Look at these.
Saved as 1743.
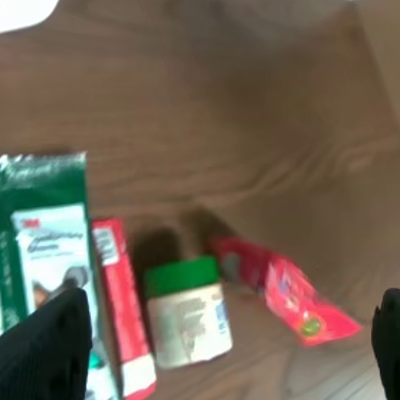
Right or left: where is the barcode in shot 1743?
Left.

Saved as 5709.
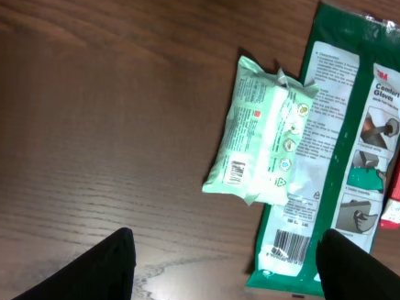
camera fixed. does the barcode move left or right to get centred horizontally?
Left.

